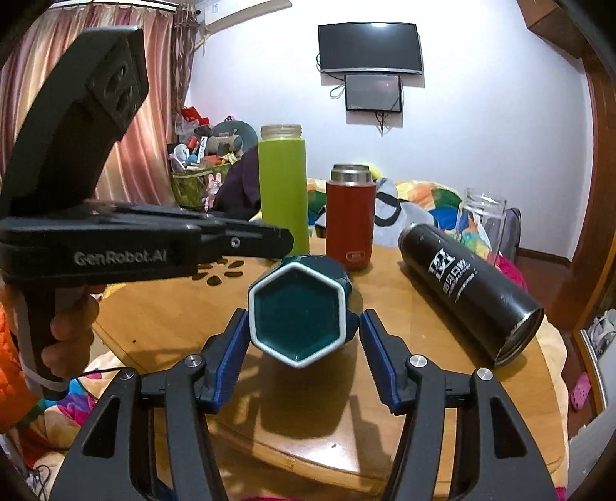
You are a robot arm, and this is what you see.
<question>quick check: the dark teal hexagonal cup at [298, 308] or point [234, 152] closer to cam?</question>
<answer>The dark teal hexagonal cup at [298, 308]</answer>
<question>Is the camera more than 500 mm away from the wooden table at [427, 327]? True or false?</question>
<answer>False</answer>
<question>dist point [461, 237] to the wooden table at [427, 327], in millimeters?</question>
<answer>128 mm</answer>
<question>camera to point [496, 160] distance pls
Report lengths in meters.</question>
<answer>1.221 m</answer>
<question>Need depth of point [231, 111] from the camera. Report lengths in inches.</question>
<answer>71.0 in</answer>
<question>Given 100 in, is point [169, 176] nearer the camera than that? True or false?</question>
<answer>True</answer>
